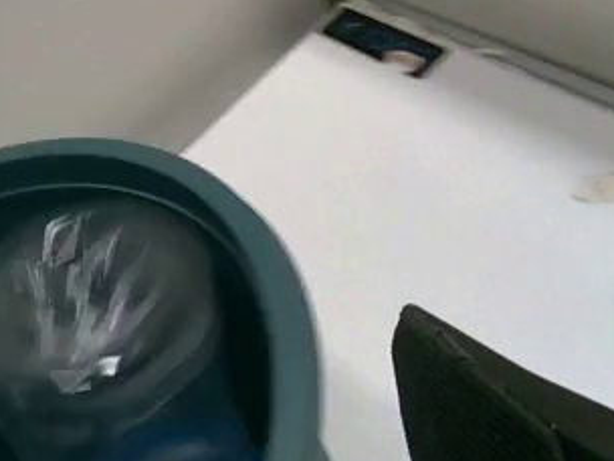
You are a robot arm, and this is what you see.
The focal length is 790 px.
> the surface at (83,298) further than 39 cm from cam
No
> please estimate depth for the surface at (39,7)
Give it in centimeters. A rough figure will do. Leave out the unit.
52
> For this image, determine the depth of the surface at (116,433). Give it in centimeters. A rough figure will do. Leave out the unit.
32
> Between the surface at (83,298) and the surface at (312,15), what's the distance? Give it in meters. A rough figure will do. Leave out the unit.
0.48
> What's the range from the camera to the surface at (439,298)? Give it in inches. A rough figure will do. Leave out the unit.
19
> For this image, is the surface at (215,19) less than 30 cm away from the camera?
No
